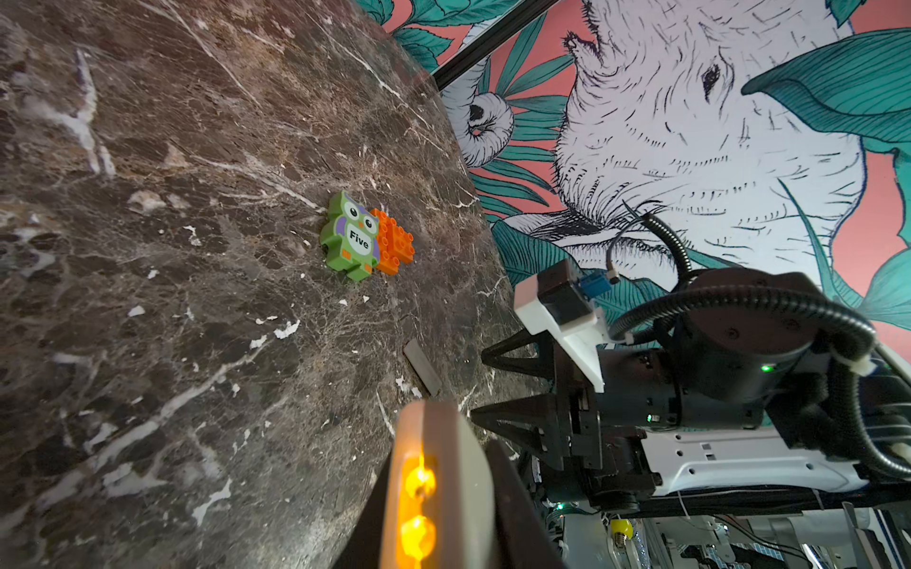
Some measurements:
- Would the green owl-shaped block located at 349,243 make it through a 9 cm-wide passage?
= Yes
- In this picture, how far from the camera is the green owl-shaped block located at 349,243? (in centimetres) Leave out the unit.
= 27.7
